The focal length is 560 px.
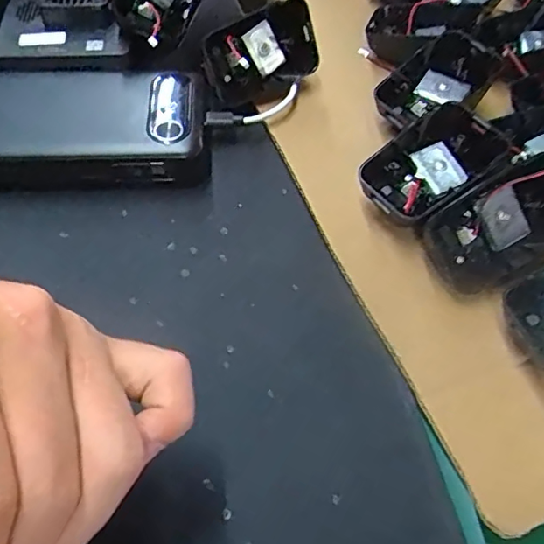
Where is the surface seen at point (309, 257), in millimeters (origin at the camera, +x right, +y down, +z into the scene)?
(18, -7, 274)

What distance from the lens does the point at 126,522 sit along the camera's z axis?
19.9cm

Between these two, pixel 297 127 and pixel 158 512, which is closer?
pixel 158 512

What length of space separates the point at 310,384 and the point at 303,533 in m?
0.058

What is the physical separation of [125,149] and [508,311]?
0.662 feet

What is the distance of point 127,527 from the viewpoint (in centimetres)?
19.8

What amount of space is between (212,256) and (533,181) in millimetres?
156

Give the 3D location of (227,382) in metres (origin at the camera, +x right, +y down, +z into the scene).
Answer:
(-0.019, 0.047, 0.236)

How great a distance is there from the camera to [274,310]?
25.7 centimetres

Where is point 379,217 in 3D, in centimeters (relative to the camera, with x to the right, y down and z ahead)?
(5.5, -2.8, 28.7)

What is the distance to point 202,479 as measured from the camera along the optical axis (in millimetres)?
213

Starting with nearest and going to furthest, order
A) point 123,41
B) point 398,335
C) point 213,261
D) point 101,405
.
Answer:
point 101,405 < point 398,335 < point 213,261 < point 123,41

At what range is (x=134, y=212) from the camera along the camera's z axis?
28.9 centimetres

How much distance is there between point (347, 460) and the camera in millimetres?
218

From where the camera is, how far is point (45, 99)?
1.015ft

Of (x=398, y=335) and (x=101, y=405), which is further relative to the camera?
(x=398, y=335)

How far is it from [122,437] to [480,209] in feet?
0.638

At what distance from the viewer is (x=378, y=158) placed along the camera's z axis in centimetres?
28.1

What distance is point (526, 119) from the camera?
0.309 m

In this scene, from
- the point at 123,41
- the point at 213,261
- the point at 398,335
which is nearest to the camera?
the point at 398,335

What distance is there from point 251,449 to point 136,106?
0.194 m

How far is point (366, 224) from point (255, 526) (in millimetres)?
155

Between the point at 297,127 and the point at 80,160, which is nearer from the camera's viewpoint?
the point at 80,160
